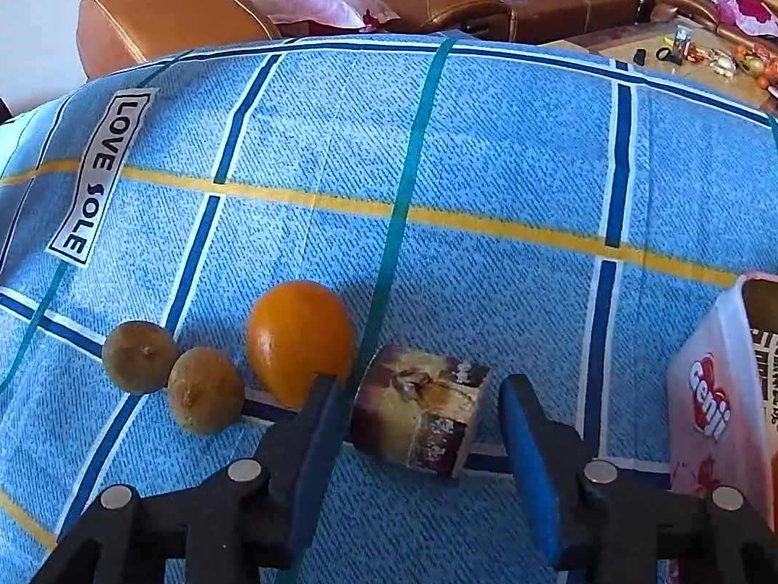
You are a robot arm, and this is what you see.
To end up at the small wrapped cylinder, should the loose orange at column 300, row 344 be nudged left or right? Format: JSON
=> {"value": "right"}
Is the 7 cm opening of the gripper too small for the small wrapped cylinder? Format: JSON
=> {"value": false}
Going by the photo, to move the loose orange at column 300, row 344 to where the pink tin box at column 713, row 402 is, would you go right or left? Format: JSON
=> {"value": "right"}
